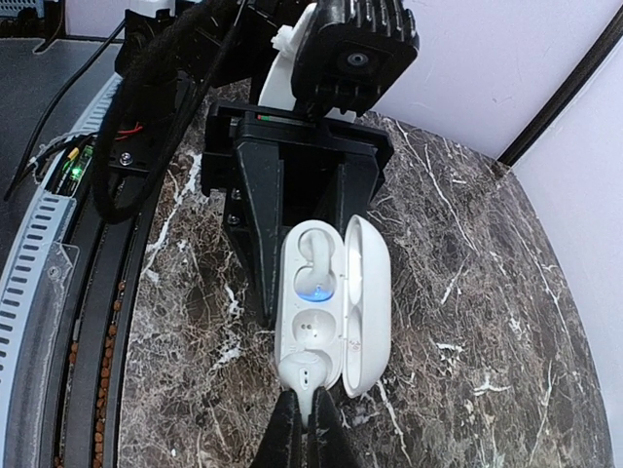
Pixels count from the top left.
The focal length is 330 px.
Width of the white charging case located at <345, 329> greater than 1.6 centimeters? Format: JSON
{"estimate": true}
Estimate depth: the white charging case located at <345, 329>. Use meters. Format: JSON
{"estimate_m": 0.116}
